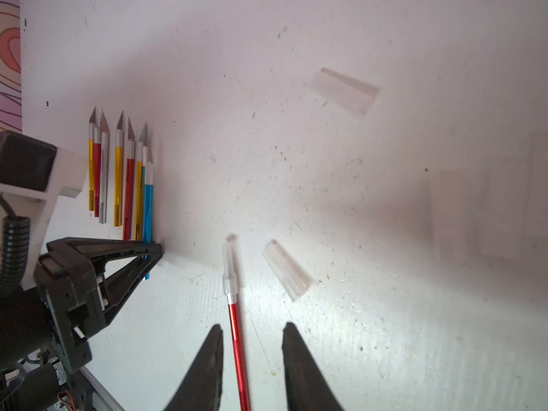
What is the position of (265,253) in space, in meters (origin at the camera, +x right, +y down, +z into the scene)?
(-0.008, 0.036, 0.182)

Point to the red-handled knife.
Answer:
(237, 342)

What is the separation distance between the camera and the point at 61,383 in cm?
36.0

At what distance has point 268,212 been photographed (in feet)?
0.600

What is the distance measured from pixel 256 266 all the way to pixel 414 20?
0.179m

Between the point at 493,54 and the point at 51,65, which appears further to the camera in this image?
the point at 51,65

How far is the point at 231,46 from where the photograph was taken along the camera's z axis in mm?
193

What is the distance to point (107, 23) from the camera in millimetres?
284

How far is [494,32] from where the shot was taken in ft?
0.398

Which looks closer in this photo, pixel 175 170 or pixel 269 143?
pixel 269 143

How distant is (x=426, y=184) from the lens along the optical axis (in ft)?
0.444

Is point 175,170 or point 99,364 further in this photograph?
point 99,364

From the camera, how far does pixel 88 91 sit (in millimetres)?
313

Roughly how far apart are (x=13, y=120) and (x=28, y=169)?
0.574 metres

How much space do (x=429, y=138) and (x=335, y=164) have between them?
0.051m

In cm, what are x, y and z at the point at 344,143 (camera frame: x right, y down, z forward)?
(4.5, -3.8, 15.5)

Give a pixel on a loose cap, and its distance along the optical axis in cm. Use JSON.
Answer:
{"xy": [288, 270], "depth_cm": 17.3}

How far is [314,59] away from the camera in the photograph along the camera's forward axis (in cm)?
16.1

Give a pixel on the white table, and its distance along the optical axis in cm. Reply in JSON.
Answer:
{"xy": [381, 221], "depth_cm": 14.7}

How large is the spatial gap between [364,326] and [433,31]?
16.3 centimetres
